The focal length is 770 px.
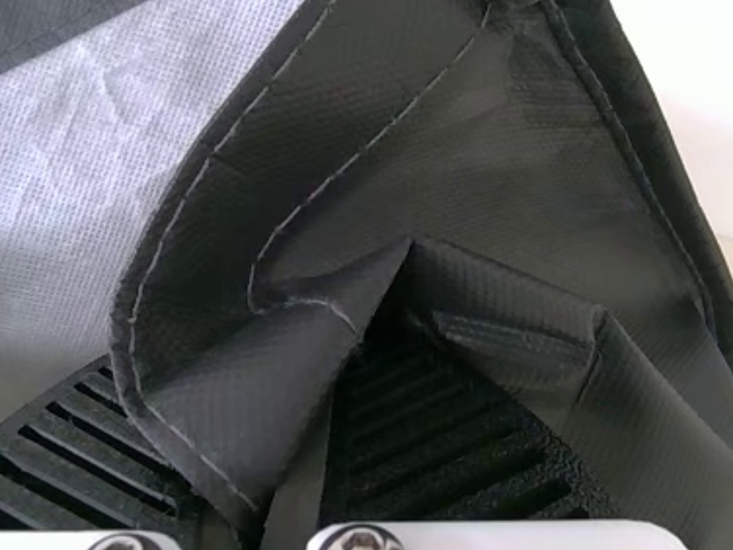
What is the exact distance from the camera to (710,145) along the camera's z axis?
42.5 cm

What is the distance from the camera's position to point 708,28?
36.5 cm

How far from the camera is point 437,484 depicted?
0.08 metres

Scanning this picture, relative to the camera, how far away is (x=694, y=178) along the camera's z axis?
1.477 ft
